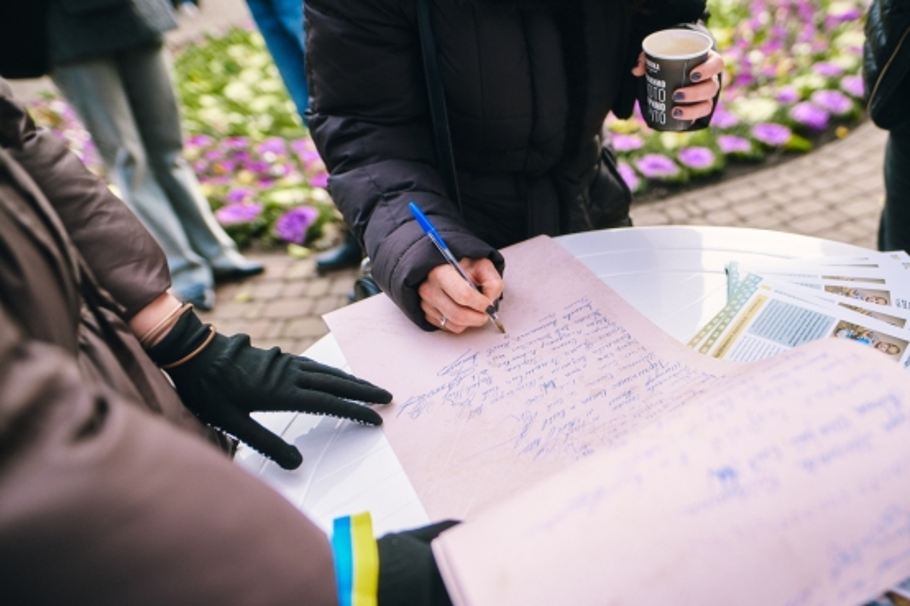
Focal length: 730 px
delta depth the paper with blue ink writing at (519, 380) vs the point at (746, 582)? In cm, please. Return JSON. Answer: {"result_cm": 21}
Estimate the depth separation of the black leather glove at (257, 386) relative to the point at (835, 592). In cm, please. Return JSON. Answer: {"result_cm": 18}
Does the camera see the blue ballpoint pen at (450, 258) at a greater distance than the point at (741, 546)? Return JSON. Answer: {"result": true}
